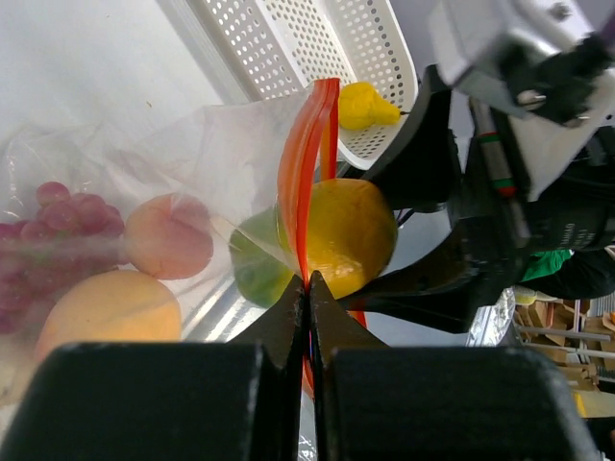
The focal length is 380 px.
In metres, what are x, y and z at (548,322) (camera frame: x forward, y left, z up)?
(3.474, -2.218, -0.828)

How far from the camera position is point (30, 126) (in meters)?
0.277

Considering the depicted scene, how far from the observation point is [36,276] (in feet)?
0.847

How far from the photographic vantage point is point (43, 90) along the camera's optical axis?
0.286 meters

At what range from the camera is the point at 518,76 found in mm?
118

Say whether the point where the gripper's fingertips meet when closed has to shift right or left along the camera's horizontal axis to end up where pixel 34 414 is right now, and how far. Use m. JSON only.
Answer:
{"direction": "left", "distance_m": 0.021}

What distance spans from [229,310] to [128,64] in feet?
0.820

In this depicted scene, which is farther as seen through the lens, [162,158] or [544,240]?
[162,158]

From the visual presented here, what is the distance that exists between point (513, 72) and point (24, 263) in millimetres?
303

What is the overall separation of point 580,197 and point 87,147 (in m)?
0.336

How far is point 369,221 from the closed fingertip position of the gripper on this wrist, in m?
0.071

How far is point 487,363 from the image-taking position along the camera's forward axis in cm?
3.4

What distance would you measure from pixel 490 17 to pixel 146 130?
0.305 meters

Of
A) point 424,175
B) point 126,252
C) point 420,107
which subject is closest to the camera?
point 420,107

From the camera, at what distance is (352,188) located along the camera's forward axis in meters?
0.208

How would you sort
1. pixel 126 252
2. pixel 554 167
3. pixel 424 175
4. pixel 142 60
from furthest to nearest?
1. pixel 142 60
2. pixel 126 252
3. pixel 424 175
4. pixel 554 167

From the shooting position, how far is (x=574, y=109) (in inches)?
4.80

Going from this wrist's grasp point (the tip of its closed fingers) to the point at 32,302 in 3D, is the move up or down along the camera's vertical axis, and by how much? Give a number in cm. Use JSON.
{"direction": "down", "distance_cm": 2.9}

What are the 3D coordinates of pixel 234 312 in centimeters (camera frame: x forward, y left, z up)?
(39.4, 8.0, -8.3)

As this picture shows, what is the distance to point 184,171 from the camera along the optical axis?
0.361 meters

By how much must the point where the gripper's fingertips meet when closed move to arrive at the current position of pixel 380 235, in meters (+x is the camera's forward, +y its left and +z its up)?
(0.061, -0.040, 0.016)

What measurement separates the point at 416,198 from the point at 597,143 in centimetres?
9.5

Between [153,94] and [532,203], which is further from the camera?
[153,94]

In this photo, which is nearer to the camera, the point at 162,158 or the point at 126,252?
the point at 126,252

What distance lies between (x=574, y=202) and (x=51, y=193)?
33.1 cm

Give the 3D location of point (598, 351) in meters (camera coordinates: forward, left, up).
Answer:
(3.244, -2.508, -1.025)

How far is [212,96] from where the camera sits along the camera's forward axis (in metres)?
0.389
